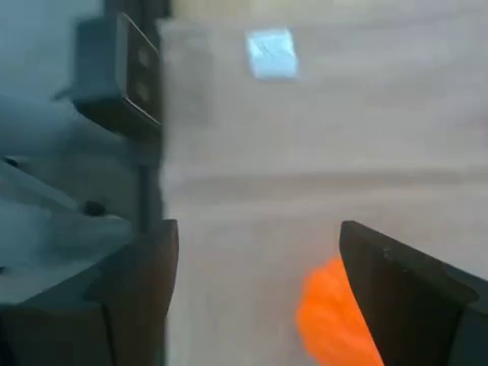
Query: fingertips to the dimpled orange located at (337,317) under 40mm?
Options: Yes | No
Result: No
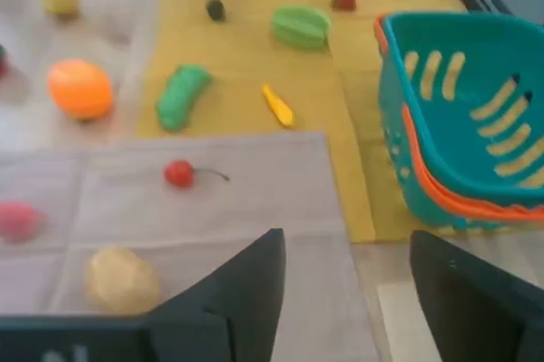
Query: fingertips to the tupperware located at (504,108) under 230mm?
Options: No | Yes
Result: No
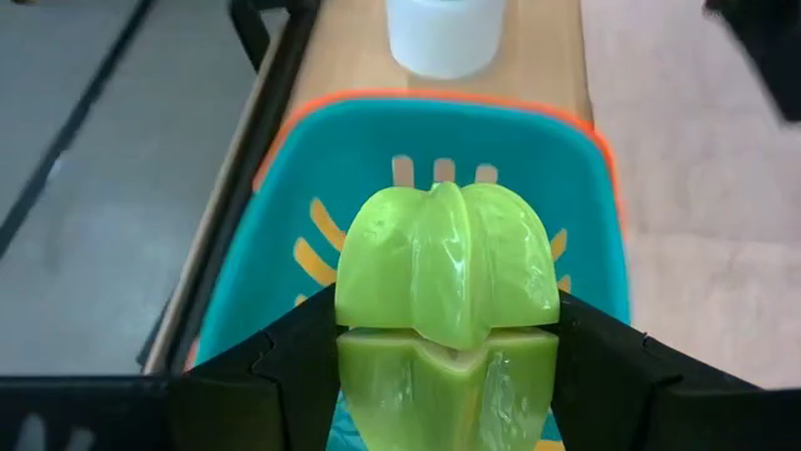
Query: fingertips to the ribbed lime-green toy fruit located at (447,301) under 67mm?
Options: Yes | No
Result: Yes
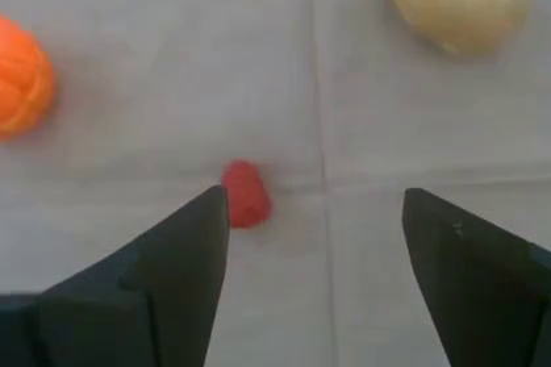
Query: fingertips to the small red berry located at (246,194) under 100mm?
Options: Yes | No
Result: Yes
